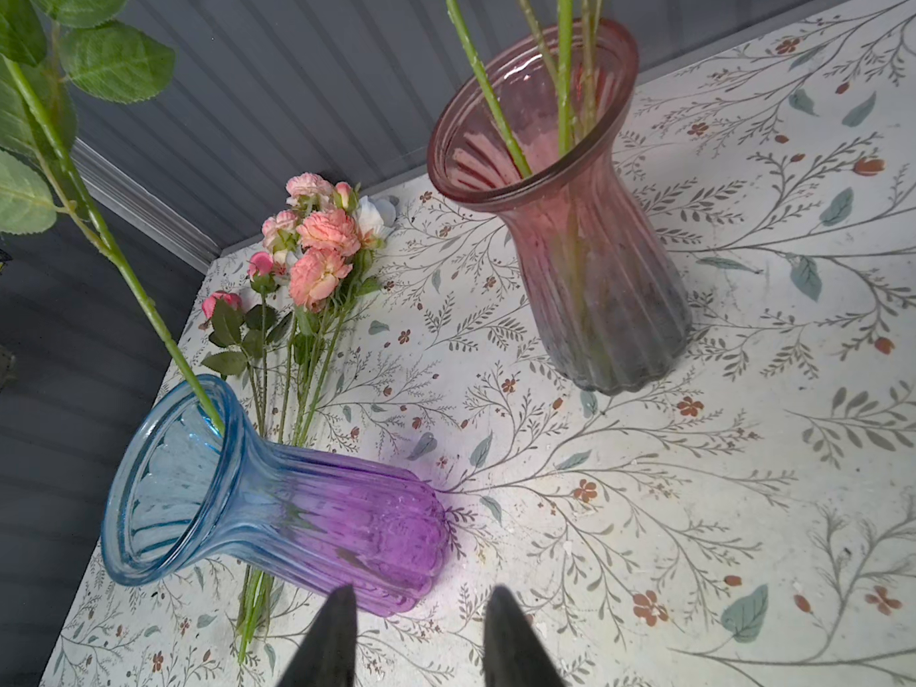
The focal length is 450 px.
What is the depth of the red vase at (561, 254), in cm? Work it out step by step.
Physical span ≈ 20.7 cm
Edge pixels: (519, 43), (588, 388)
Apparent span = √((588 − 519)² + (388 − 43)²) = 352 px
Distance from the camera = focal length × physical span / apparent span = 450 × 20.7 / 352 = 26.5 cm
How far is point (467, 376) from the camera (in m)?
0.42
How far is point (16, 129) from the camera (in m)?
0.20
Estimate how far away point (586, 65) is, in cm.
19.8
